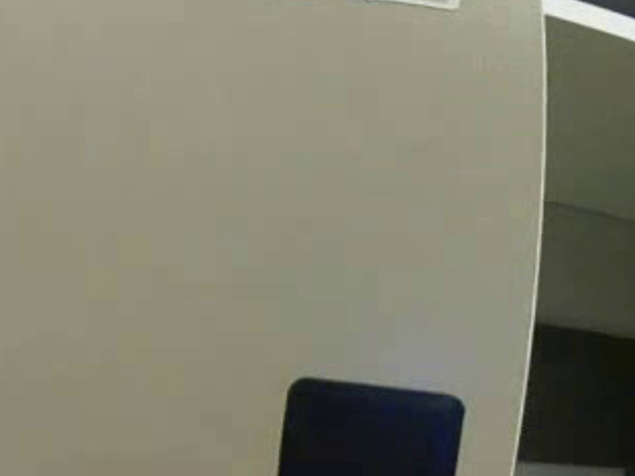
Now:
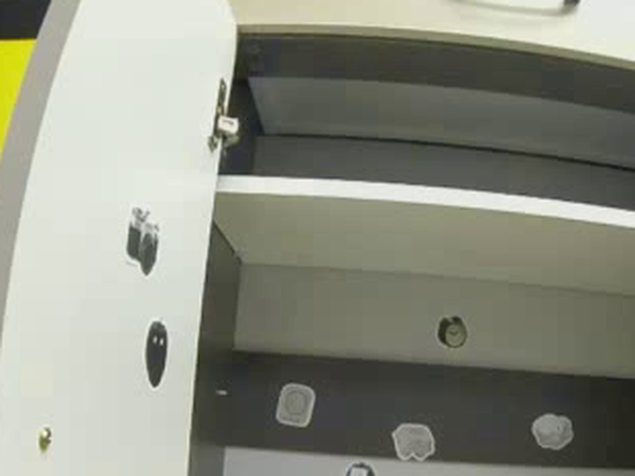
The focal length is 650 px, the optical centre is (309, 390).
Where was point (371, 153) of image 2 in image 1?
hidden
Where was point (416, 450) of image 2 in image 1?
hidden
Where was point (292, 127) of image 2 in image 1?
hidden
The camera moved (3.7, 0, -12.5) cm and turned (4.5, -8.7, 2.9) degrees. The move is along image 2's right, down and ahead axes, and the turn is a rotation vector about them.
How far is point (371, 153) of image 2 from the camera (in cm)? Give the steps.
Same point in image 1: hidden, so can't triangulate
Depth by eye ≈ 64.2 cm
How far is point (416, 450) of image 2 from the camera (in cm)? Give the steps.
Same point in image 1: hidden, so can't triangulate
Depth by eye ≈ 65.1 cm
